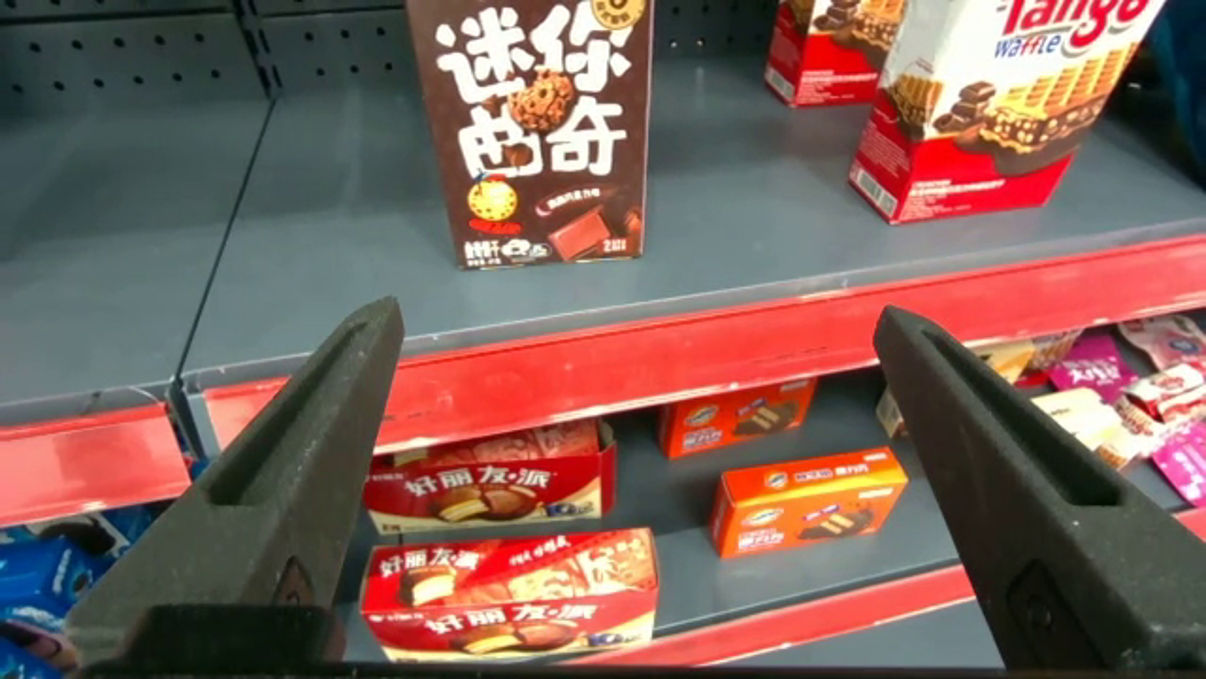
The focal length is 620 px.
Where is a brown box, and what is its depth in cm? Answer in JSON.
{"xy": [534, 65], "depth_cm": 23.5}
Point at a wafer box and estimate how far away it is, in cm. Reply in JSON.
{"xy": [1003, 68], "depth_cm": 27.2}
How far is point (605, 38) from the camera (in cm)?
23.1
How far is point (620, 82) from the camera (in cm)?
24.3
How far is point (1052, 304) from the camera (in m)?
0.308
